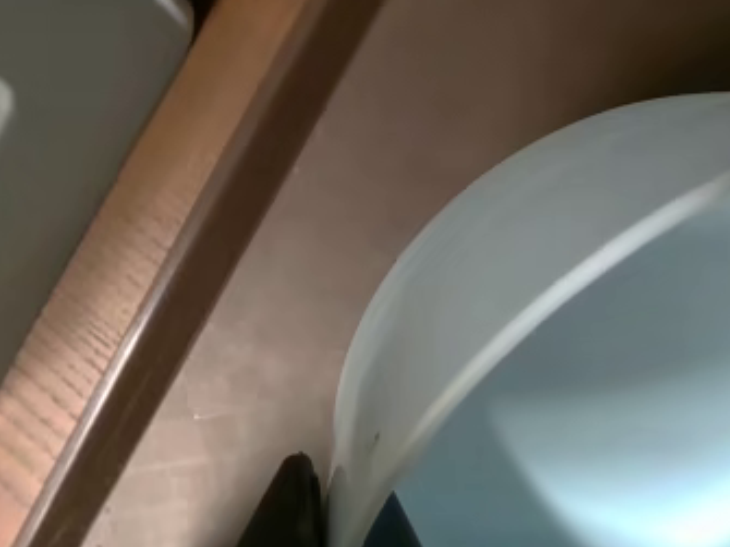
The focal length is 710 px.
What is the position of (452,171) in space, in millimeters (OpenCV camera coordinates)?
(23, -28, 194)

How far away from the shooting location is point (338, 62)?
0.20m

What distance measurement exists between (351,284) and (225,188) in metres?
0.05

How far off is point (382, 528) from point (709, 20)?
16.6 cm

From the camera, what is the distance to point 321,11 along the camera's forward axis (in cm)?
19.4

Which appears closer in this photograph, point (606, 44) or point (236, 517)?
point (606, 44)

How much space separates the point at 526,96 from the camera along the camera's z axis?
0.624 ft

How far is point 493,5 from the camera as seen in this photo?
0.19m

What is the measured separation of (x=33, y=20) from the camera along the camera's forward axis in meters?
0.14

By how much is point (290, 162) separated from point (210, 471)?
0.10 metres

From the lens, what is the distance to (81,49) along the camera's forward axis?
6.29 inches

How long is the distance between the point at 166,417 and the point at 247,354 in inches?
1.28

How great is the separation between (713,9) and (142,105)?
15.3 centimetres

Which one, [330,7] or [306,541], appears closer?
[306,541]

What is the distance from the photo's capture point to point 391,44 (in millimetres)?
193

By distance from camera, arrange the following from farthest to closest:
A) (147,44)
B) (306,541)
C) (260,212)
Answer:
(260,212) > (147,44) > (306,541)

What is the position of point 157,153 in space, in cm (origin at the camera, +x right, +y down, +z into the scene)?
(-6.2, -3.6, 20.5)

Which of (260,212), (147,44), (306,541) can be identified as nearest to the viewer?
(306,541)

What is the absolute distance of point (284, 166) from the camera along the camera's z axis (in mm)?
200

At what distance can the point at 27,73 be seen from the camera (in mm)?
149

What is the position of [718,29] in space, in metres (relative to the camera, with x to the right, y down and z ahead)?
(0.089, -0.062, 0.183)

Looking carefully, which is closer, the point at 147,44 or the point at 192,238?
the point at 147,44

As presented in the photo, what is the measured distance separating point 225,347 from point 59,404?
0.193 feet
